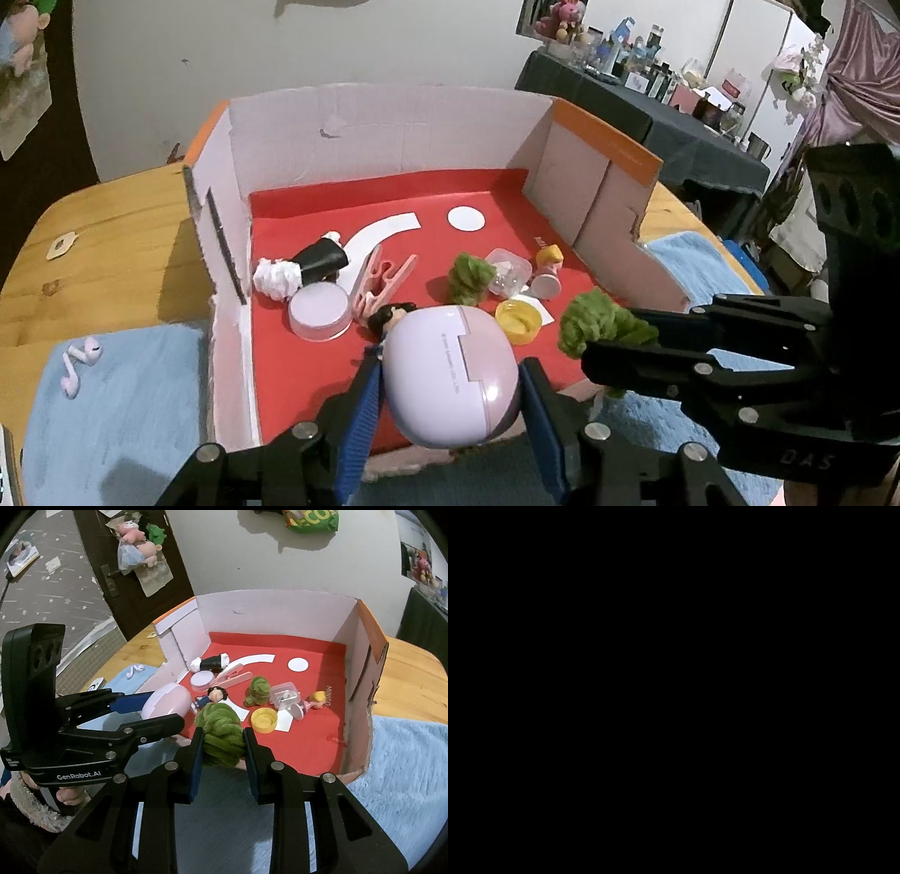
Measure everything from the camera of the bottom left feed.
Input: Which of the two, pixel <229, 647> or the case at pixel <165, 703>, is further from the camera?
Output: pixel <229, 647>
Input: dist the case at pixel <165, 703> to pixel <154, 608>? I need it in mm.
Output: roughly 1342 mm
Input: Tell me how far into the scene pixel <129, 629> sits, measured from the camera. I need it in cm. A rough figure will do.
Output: roughly 107 cm
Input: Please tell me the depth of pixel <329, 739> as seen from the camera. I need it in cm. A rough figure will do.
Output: roughly 15 cm
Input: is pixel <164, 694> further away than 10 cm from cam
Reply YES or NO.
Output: YES
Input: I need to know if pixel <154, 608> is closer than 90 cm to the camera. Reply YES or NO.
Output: NO
